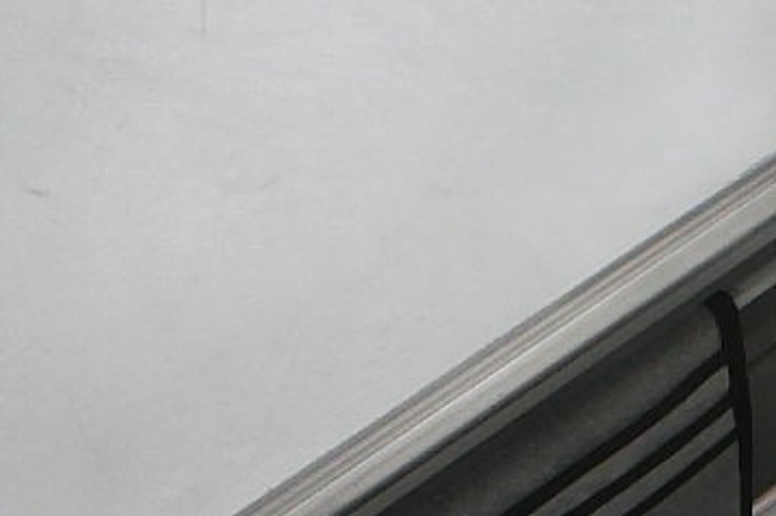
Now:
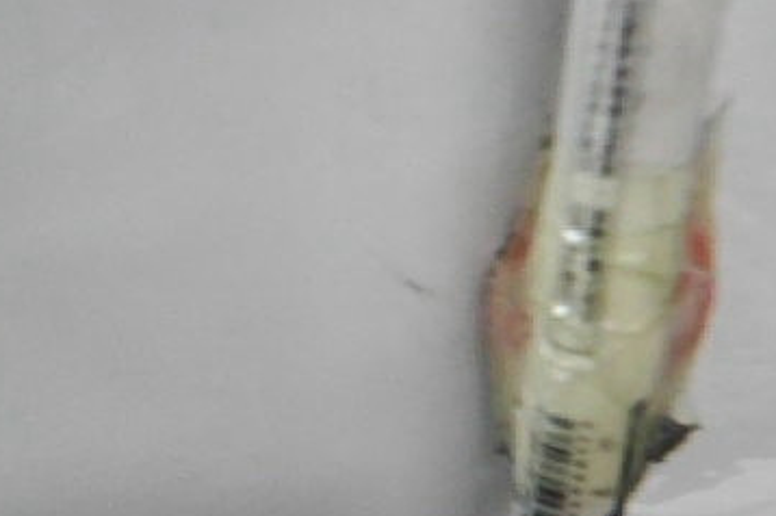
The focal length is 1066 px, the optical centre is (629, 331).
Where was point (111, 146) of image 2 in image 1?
out of view
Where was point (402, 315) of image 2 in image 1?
[48, 182]
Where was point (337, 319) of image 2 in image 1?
[9, 193]
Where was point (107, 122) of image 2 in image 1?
out of view
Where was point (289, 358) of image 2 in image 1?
out of view
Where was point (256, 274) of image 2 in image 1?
out of view
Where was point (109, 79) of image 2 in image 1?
out of view
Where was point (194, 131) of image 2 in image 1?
out of view
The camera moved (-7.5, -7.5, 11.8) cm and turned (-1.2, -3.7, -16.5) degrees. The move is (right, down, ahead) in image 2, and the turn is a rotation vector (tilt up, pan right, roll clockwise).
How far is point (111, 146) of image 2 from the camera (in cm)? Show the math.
Same point in image 1: out of view, so can't triangulate
Estimated depth ≈ 13.0 cm
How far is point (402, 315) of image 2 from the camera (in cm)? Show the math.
Same point in image 1: (48, 182)
Lens distortion: small
With the camera's turn undone = (48, 182) rotated by (1.2, 3.7, 16.5) degrees = (198, 19)
Parallax in y = 19 - 315 = -296 px
Pixels from centre = 19 - 331 = -312 px
Depth = (focal length × move down - pixels from centre × move ahead) / parallax = (1066 × (-7.5) - (-312) × 11.8) / (-296) = (-7995 - (-3681.6)) / (-296) = -4313.4 / (-296) = 14.6 cm
